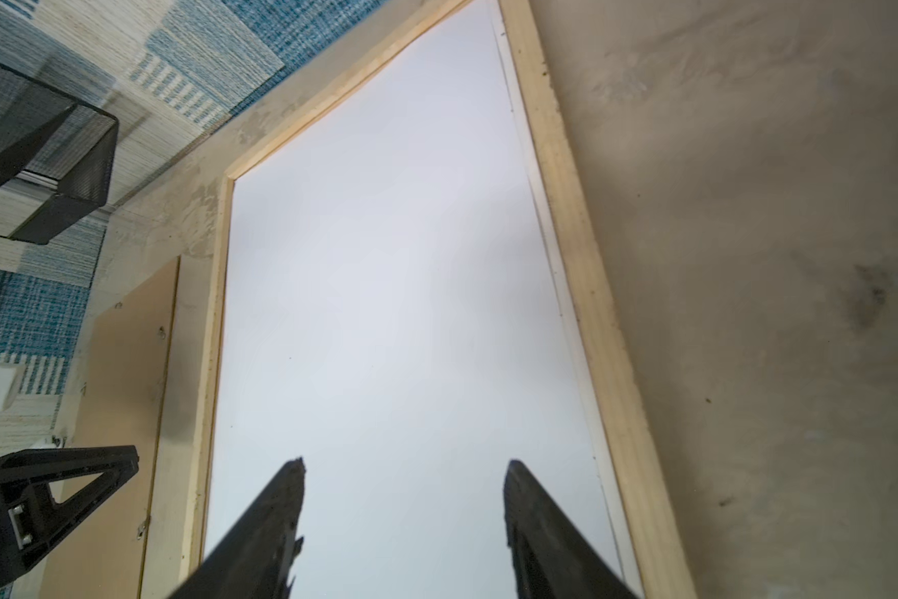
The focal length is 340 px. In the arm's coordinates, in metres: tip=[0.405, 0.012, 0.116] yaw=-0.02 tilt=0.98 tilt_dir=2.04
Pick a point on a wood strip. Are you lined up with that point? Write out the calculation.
Wood strip: at (665, 572)
Where the gripper would land if it went straight down: (512, 458)
Offset right in the image ≈ 0.054 m
Offset up in the image ≈ -0.034 m
Image right, in the arm's axes = (cos(yaw), sin(yaw)) = (cos(-0.02), sin(-0.02)) = (1.000, -0.020)
Image up, in the arm's axes = (-sin(yaw), cos(yaw)) = (0.020, 1.000)
Move = offset right × image right + offset up × image up = 0.054 × (1.000, -0.020) + (-0.034) × (0.020, 1.000) = (0.053, -0.035) m
New position = tip + move = (0.405, 0.012) + (0.053, -0.035) = (0.458, -0.023) m
Length of the move = √(0.053² + (-0.035)²) = 0.064 m
Lined up (within 0.02 m)? 0.064 ≥ 0.02, so no
